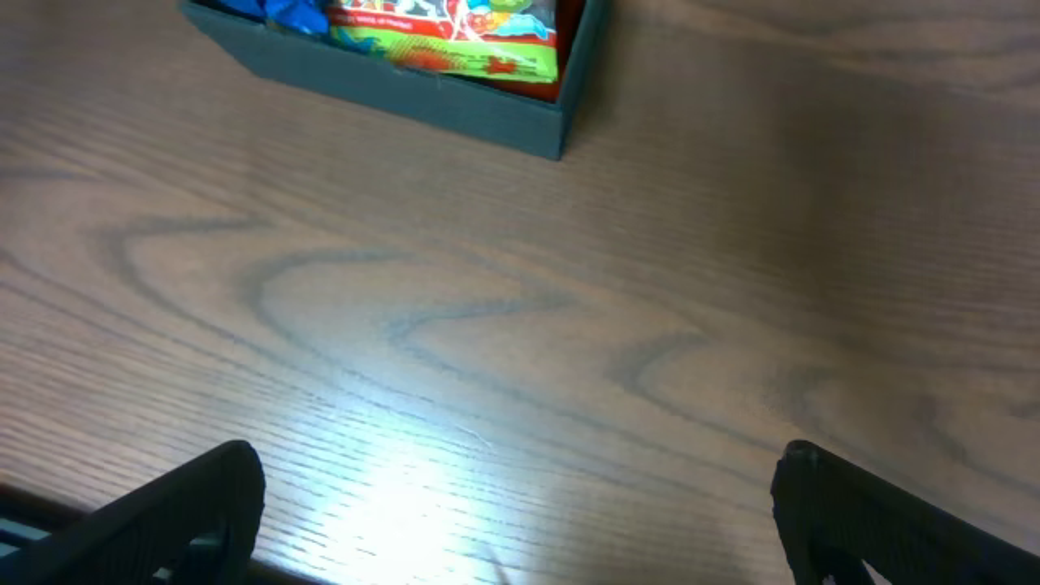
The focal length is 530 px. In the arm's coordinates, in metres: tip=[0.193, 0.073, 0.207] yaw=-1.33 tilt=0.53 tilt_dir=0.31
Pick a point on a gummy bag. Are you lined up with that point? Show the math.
Gummy bag: pixel (467, 38)
Spot straight below the gripper: (532, 387)
Error right in the image ≈ -0.027 m
Error up in the image ≈ 0.163 m
Image right, in the arm's axes = (cos(yaw), sin(yaw)) = (cos(-1.33), sin(-1.33)) = (0.238, -0.971)
Image up, in the arm's axes = (-sin(yaw), cos(yaw)) = (0.971, 0.238)
Move = error right * image right + error up * image up = -0.027 * (0.238, -0.971) + 0.163 * (0.971, 0.238) = (0.152, 0.065) m
Target = tip + move = (0.193, 0.073) + (0.152, 0.065) = (0.345, 0.138) m
Length of the move = sqrt(0.152^2 + 0.065^2) = 0.165 m
Lined up (within 0.02 m)? 0.165 >= 0.02, so no
